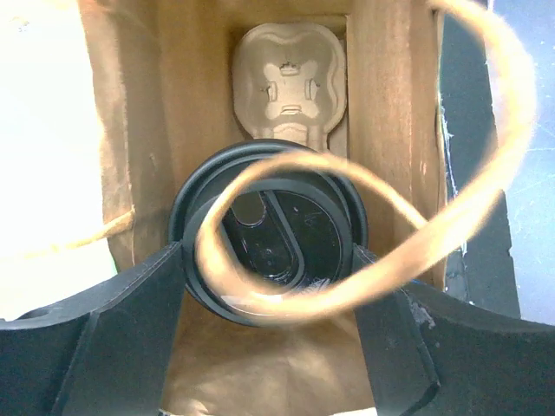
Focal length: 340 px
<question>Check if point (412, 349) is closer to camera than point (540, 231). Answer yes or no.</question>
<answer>Yes.</answer>
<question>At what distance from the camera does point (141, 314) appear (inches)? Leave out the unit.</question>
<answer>3.8</answer>
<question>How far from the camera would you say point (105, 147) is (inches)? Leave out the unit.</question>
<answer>5.0</answer>
